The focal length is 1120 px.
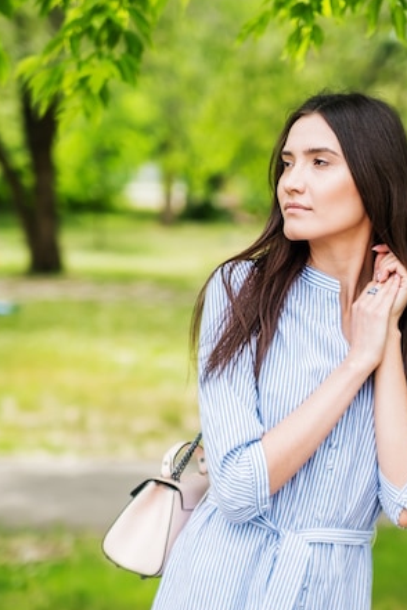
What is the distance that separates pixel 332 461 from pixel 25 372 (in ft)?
38.5

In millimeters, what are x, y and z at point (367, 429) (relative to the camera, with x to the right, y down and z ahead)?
(342, 260, 2343)

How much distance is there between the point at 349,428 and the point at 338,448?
0.17ft

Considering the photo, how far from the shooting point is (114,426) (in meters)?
10.9

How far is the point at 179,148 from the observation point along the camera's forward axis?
1116 inches

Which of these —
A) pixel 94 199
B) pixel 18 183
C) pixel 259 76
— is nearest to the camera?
pixel 259 76

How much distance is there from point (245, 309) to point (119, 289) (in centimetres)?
2266

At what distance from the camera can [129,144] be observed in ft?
130

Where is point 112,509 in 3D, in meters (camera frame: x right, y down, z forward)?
(-0.61, 1.39, 7.67)

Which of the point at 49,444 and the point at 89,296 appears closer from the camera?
the point at 49,444

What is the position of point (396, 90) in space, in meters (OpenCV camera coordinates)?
(3.26, -3.62, 18.72)

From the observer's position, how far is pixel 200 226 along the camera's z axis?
53817mm

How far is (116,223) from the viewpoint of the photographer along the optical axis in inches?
2080

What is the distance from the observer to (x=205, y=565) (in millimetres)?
2331

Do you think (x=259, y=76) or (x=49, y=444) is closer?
(x=49, y=444)

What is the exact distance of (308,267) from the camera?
2.45 metres

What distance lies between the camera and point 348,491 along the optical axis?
233 cm

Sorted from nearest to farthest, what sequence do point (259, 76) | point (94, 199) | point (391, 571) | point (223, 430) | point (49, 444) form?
point (223, 430) < point (391, 571) < point (49, 444) < point (259, 76) < point (94, 199)

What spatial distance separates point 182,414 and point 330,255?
30.5ft

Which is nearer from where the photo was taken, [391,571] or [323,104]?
[323,104]

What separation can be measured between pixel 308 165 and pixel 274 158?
279 mm

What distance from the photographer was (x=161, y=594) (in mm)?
2424

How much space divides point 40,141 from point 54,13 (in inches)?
271
